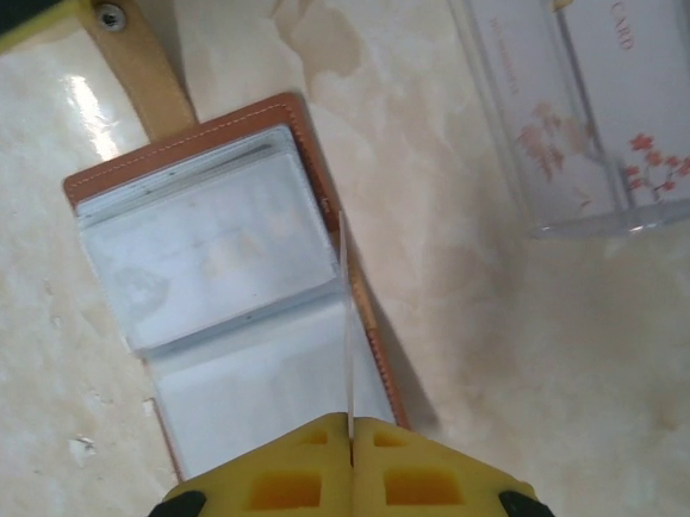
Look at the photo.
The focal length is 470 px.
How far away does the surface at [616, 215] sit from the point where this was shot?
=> 15.2 centimeters
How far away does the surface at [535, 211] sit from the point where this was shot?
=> 18.6 centimeters
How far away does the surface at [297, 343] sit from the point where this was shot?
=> 19.4 centimeters
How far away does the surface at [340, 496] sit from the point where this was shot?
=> 6.2 centimeters
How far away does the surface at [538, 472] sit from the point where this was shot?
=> 21.0 centimeters
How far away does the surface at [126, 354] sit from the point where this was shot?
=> 21.3 centimeters
